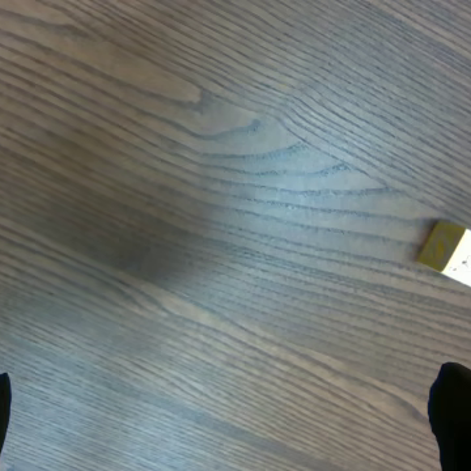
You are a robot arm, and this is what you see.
Query: Identify whether the animal cube at pixel x=459, y=254 is left or right of the gripper in the image. Format: JSON
Result: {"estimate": "right"}
Query: Determine the axial distance between the fingertips and the animal cube at pixel x=459, y=254. Answer in millimeters. Format: JSON
Result: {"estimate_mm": 149}
